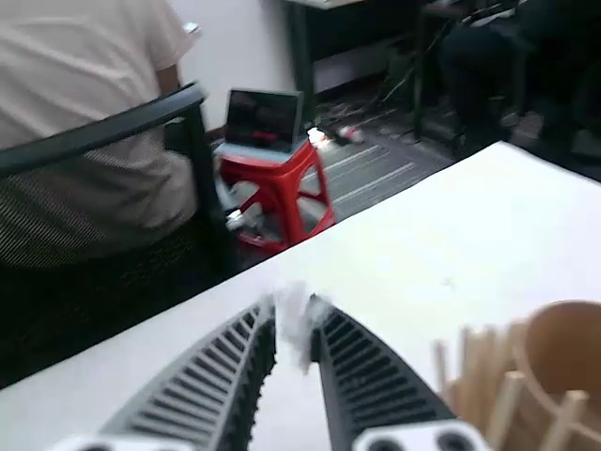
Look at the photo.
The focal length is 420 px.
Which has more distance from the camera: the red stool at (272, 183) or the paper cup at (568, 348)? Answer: the red stool
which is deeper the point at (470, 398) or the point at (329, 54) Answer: the point at (329, 54)
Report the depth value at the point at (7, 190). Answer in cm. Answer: ~52 cm
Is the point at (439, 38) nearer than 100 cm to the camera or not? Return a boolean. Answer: false
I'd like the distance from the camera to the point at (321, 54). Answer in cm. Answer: ~225 cm
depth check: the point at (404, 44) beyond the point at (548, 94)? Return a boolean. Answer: true
